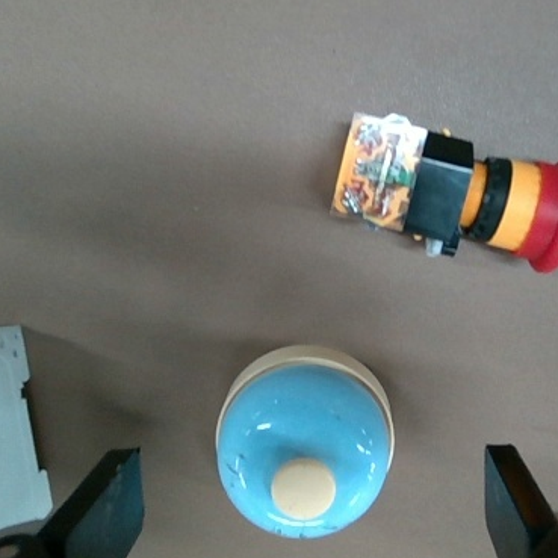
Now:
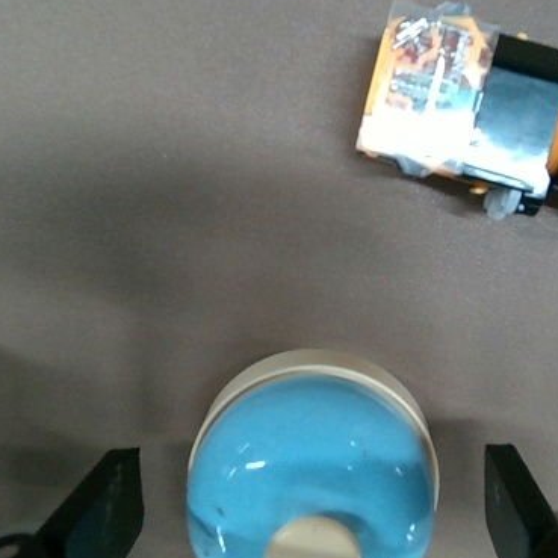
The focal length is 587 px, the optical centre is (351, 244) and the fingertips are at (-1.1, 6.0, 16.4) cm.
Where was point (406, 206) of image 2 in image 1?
[370, 243]
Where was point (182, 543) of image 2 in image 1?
[214, 479]
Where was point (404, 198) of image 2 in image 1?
[368, 237]
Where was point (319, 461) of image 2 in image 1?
[308, 423]
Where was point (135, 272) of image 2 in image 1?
[175, 291]
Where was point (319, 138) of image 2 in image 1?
[306, 196]
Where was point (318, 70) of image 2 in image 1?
[305, 147]
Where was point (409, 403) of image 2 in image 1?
[371, 382]
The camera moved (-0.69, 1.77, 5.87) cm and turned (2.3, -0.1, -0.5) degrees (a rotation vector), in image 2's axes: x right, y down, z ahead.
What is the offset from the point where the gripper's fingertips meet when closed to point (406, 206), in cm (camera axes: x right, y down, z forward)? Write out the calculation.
Match in image 1: (370, 243)
Lens distortion: small
With the camera's turn undone = (370, 243) rotated by (-2.3, 0.1, 0.5) degrees = (371, 267)
Shift in y = 267 - 206 = 61 px
Pixels from centre = 267 - 244 = 23 px
Depth = (focal length * move down - pixels from centre * move ahead) / shift = (587 * 1.77 - 23 * 5.87) / 61 = (1038.99 - 135.01) / 61 = 903.98 / 61 = 14.8 cm
Right of the camera = (x - centre x) * depth / focal length = (406 - 351) * 14.8 / 587 = 1.4 cm
Down from the camera = (y - centre y) * depth / focal length = (206 - 244) * 14.8 / 587 = -1.0 cm
From the fingertips = (right, down, depth) - fingertips = (1.4, -1.0, 14.8) - (-1.1, 6.0, 16.4) = (2.5, -7.0, -1.6) cm
Is that point where the fingertips would close? no
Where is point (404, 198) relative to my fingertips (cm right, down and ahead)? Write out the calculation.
Match in image 1: (368, 237)
Lens distortion: small
With the camera's turn undone = (368, 237) rotated by (-2.3, 0.1, 0.5) degrees = (369, 261)
Shift in y = 261 - 198 = 63 px
Pixels from centre = 261 - 244 = 17 px
Depth = (focal length * move down - pixels from centre * move ahead) / shift = (587 * 1.77 - 17 * 5.87) / 63 = (1038.99 - 99.79) / 63 = 939.2 / 63 = 14.9 cm
Right of the camera = (x - centre x) * depth / focal length = (404 - 351) * 14.9 / 587 = 1.3 cm
Down from the camera = (y - centre y) * depth / focal length = (198 - 244) * 14.9 / 587 = -1.2 cm
From the fingertips = (right, down, depth) - fingertips = (1.3, -1.2, 14.9) - (-1.1, 6.0, 16.4) = (2.4, -7.2, -1.5) cm
Is that point where the fingertips would close? no
